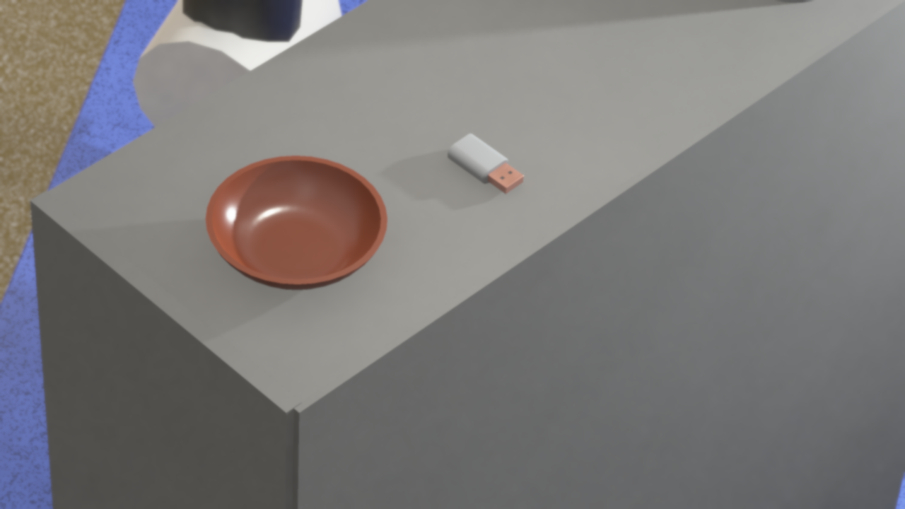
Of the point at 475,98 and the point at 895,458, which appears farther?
the point at 895,458

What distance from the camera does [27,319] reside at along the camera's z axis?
2.142 metres

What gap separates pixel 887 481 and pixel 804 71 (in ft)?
1.553

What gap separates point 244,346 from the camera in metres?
1.356

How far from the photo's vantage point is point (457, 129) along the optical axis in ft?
4.789

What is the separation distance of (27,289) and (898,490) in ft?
2.092

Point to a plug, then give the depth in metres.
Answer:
(484,163), 1.431 metres

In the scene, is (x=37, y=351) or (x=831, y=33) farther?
(x=37, y=351)

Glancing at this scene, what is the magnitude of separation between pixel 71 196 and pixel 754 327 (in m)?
0.404

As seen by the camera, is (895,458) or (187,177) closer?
(187,177)

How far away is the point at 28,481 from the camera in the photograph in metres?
2.039

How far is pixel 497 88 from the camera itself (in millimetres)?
1481

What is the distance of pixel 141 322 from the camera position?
4.559 ft

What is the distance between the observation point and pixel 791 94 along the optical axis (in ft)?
4.942

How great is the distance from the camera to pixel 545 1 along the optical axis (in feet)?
5.012

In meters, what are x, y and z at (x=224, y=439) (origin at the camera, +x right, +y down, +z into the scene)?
(-0.103, 0.084, 1.386)

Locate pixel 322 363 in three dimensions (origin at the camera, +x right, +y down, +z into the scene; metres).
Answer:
(-0.057, 0.048, 1.351)

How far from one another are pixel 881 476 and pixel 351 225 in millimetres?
599
